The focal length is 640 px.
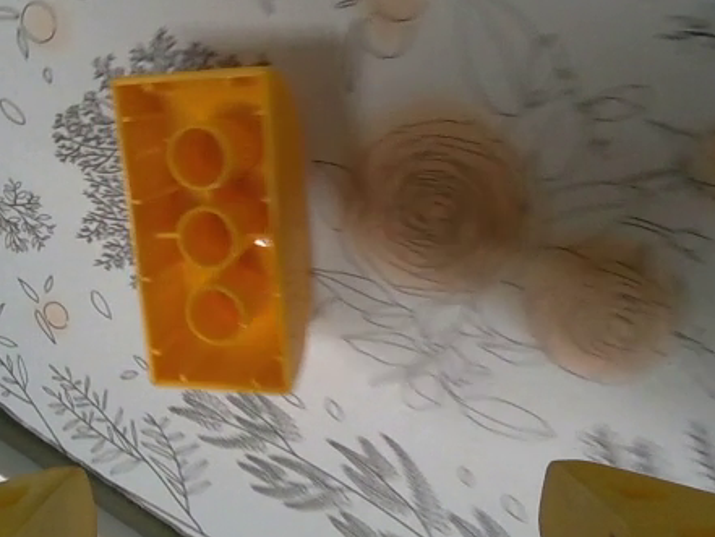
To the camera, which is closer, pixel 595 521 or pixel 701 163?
pixel 595 521

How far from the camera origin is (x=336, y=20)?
0.417ft

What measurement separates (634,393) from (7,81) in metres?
0.16

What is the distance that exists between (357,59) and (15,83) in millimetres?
82

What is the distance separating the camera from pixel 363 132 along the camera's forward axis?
133 mm

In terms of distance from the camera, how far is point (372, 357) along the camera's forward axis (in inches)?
5.81

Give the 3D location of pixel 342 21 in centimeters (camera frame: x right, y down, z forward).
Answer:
(-0.3, -5.0, 12.7)

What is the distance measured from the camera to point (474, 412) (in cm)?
14.7

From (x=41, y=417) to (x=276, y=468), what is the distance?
0.07 metres

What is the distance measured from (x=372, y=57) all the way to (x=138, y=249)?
6.1cm

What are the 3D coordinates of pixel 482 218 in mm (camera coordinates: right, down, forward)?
(26, -11, 134)

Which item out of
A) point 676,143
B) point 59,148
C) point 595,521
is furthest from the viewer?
point 59,148

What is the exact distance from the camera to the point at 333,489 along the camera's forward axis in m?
0.16

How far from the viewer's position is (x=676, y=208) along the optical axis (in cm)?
12.7

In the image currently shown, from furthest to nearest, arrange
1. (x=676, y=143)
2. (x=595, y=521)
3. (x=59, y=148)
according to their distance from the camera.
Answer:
(x=59, y=148), (x=676, y=143), (x=595, y=521)

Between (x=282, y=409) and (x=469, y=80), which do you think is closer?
(x=469, y=80)

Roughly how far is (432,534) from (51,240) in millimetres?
120

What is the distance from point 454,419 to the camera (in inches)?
5.85

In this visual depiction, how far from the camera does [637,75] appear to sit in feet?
0.40

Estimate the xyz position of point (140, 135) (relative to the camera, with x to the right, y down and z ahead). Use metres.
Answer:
(-0.042, -0.026, 0.120)

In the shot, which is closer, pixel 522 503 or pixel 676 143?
pixel 676 143

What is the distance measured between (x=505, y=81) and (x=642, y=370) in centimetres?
6.7

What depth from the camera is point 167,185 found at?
4.94 inches
